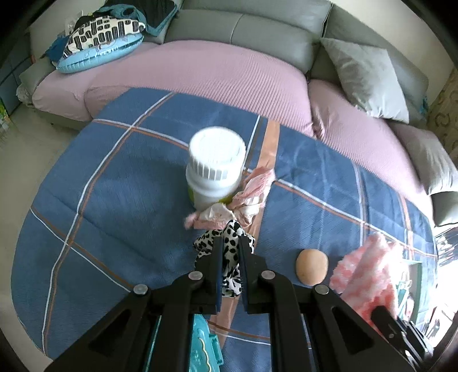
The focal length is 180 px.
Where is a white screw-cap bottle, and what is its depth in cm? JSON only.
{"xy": [214, 168], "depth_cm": 13.9}
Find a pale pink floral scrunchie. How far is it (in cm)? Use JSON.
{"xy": [243, 200], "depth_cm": 16.7}
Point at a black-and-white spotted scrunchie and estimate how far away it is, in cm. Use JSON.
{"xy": [229, 254], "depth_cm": 11.6}
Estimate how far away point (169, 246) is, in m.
0.19
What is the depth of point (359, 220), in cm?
24.8
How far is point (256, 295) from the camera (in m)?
0.07
